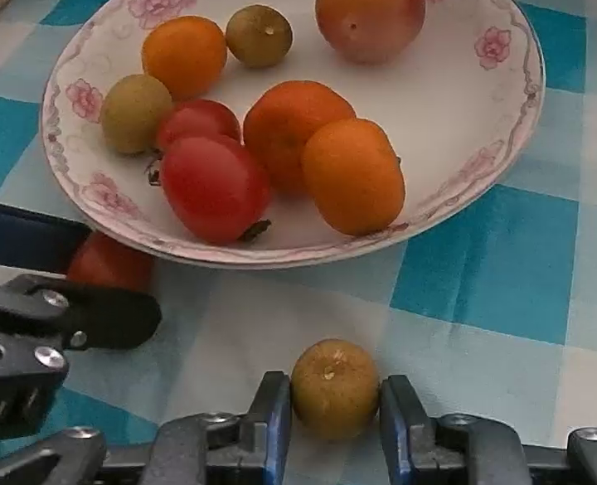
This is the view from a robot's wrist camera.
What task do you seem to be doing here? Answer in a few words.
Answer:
Moving small fruit, probably to or from a dish
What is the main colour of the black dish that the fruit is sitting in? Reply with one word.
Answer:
White
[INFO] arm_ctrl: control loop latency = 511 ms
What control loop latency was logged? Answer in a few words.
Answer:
511 ms
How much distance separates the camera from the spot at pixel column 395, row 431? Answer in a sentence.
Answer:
It's 0.107 m away.
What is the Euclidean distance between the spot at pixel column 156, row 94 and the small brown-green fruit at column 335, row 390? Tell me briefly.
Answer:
Roughly 0.128 m.
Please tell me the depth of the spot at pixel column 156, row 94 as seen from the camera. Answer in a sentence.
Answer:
It's roughly 0.212 m from the lens.
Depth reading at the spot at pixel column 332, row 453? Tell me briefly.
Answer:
Depth: 0.163 m.
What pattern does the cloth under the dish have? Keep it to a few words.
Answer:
Teal and white checks
